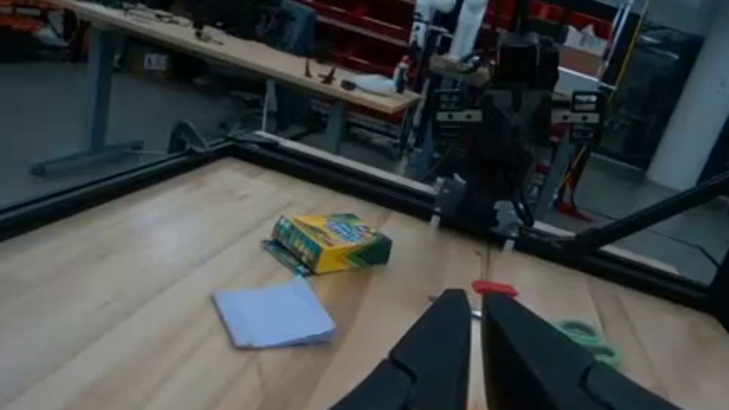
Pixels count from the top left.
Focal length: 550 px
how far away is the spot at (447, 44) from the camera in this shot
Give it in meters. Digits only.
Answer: 2.44
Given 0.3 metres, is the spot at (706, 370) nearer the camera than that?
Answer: no
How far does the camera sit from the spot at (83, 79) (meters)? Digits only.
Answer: 4.23
